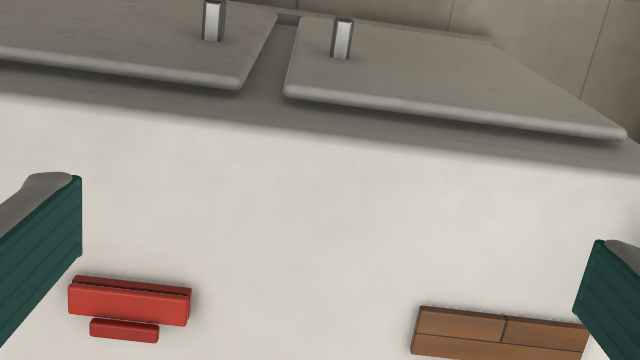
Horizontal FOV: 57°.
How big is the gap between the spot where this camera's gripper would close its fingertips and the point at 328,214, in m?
0.34

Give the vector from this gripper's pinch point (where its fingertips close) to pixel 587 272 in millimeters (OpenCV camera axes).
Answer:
(72, 8, -1)

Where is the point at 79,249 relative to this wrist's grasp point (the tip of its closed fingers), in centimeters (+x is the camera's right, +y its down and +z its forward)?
(-7.3, 0.1, -0.5)

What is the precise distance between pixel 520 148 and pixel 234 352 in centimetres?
33.3

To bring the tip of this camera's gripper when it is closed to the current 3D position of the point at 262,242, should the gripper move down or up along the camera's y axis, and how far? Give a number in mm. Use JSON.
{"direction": "down", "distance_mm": 36}

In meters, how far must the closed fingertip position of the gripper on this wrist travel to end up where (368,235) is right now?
0.35

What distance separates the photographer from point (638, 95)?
1.22 m

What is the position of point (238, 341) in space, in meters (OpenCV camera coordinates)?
(-0.077, 0.153, 0.562)

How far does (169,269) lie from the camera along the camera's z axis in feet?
1.75

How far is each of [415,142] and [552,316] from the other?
0.702 ft

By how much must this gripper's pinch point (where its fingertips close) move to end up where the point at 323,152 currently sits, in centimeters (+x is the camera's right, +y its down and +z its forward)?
(-0.2, -4.1, 31.9)

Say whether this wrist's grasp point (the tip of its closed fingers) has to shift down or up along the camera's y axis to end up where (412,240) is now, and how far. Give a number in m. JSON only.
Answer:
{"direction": "down", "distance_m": 0.034}

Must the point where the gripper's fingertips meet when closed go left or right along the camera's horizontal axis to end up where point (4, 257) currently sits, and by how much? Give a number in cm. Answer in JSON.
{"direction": "left", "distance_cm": 7.1}

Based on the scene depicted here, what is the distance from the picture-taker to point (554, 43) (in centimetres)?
118.3

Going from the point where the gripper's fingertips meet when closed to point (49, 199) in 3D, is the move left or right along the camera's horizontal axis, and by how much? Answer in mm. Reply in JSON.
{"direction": "left", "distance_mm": 72}

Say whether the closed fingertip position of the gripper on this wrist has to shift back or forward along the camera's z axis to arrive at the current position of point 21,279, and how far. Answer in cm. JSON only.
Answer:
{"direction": "back", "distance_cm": 3.7}

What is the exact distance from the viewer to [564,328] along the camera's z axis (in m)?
0.55

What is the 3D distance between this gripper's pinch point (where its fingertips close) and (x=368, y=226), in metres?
0.35

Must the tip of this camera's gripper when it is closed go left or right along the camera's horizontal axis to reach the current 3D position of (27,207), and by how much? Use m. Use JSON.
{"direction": "left", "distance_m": 0.074}

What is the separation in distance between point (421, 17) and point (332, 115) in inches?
26.27
